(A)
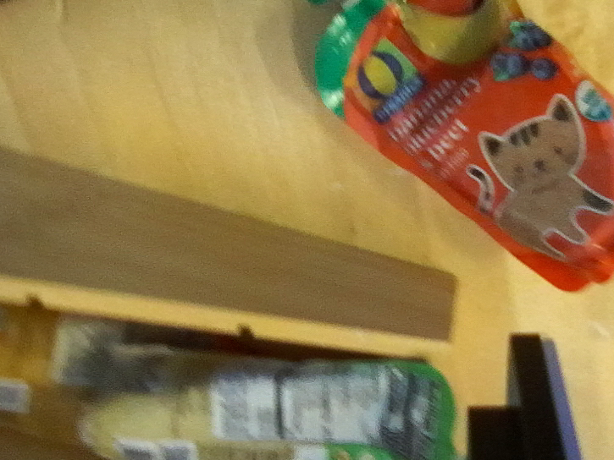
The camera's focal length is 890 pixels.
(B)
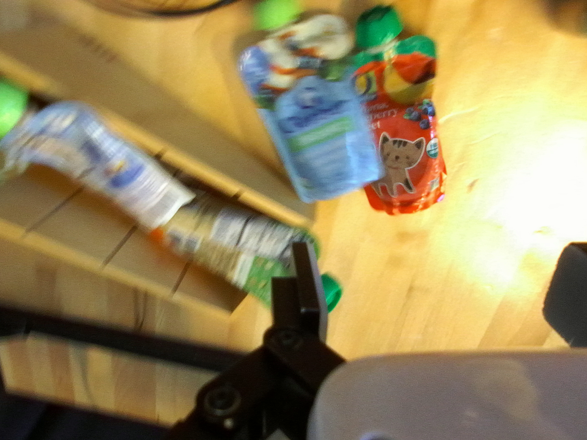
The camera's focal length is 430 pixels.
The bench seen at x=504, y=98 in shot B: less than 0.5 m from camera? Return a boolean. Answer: True
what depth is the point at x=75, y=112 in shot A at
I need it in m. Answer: That's 0.352 m.
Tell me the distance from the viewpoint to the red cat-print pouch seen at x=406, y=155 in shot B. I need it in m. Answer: Close to 0.318 m.
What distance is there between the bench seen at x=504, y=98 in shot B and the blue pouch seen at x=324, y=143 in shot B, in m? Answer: My estimate is 0.137 m.
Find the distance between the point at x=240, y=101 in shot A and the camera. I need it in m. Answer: Its depth is about 0.336 m.
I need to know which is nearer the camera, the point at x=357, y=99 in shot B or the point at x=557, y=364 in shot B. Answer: The point at x=557, y=364 in shot B is the nearer one.
